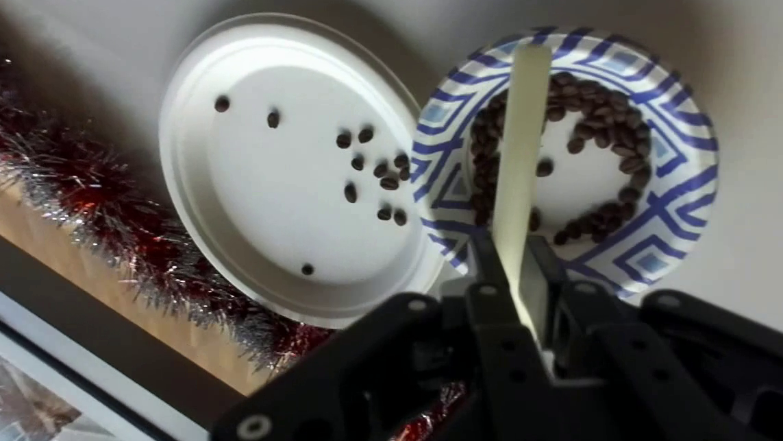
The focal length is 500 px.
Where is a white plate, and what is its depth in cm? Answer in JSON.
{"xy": [256, 178], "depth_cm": 36.7}
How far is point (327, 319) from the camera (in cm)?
37.7
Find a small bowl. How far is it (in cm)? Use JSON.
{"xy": [643, 250], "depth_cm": 26.1}
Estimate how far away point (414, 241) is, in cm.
33.9
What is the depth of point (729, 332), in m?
0.108
